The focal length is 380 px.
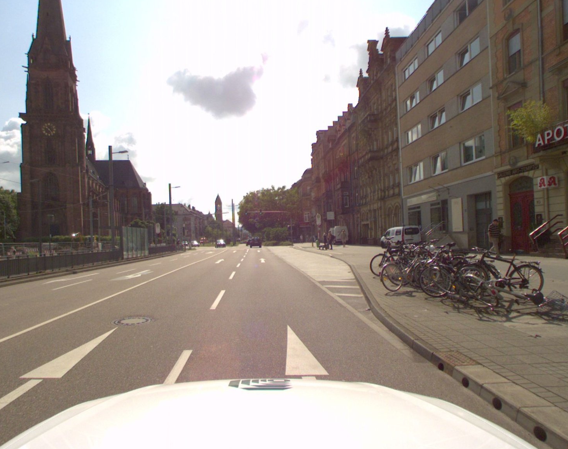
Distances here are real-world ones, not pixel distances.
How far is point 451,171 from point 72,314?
2588 centimetres

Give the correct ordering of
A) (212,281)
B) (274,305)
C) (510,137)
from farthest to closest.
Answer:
(510,137) > (212,281) > (274,305)

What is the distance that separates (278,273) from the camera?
15627 mm

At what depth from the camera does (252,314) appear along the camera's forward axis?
7337 mm

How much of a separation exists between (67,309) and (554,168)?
66.4ft

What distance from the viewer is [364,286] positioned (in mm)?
10143

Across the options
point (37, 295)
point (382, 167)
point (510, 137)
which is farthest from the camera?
point (382, 167)

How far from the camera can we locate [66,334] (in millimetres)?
5732

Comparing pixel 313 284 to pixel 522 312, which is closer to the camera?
pixel 522 312

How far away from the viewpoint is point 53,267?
18818mm

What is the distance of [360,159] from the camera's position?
44325 mm

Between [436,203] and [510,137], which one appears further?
[436,203]

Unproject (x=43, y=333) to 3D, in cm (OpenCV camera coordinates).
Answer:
(-393, 175, 578)

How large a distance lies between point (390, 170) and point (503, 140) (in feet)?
58.9

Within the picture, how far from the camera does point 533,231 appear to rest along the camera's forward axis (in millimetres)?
18924

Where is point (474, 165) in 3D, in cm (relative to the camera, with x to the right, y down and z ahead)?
(1165, -354, 2445)

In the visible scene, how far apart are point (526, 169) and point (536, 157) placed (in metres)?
1.96

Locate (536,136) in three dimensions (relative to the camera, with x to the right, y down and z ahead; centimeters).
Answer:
(1115, -384, 1796)

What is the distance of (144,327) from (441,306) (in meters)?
5.44

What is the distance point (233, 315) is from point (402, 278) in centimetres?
455

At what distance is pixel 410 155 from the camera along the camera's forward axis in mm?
33755

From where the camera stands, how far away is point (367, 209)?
46.2 m

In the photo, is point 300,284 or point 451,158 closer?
point 300,284
